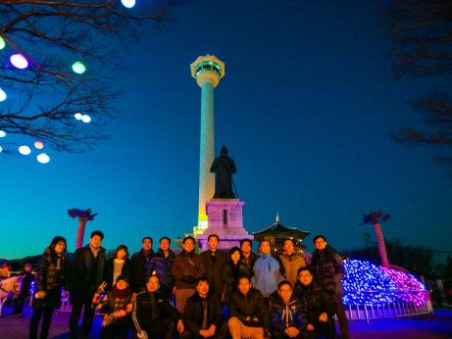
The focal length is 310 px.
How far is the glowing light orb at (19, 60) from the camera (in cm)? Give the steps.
Endpoints: (10, 61), (28, 61)
True size ≈ 27.9 cm
Size in pixels = 28 - 10 = 18 px
Depth = focal length · true size / size in pixels = 310 · 27.9 / 18 = 480.5 cm
